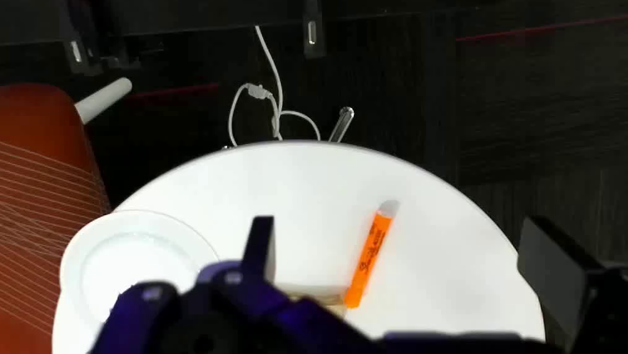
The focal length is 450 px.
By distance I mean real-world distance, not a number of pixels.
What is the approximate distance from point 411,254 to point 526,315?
161 millimetres

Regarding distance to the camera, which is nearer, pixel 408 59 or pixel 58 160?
pixel 58 160

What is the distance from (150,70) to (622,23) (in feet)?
3.928

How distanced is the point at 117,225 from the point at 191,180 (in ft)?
0.321

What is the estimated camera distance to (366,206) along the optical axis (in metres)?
0.492

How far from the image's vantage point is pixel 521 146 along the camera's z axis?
1.240 meters

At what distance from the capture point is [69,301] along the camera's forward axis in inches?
20.49

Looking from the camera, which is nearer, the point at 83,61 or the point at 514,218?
the point at 83,61

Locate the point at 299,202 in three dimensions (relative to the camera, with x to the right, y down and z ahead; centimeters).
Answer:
(-1.6, 2.8, 49.0)

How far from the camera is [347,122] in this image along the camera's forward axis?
3.909 feet

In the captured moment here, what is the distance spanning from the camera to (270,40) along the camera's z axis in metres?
1.142

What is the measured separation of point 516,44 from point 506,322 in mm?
849

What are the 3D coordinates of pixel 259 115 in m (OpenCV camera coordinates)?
(-0.146, -0.165, 1.210)

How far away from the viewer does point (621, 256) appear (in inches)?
52.78

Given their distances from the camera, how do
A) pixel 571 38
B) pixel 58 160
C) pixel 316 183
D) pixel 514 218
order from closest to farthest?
pixel 316 183 → pixel 58 160 → pixel 571 38 → pixel 514 218

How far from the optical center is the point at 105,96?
108.1 centimetres

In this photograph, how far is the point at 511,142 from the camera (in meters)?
1.237

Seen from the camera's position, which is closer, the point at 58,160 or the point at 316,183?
the point at 316,183

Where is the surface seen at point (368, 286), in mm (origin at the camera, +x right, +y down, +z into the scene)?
(62, 125, 520)

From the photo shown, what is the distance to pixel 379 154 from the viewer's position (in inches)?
18.78

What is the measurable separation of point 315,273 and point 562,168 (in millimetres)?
1021

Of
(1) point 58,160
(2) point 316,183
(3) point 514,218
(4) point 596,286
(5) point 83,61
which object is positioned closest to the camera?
(4) point 596,286

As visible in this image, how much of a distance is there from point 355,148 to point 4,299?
0.748 meters
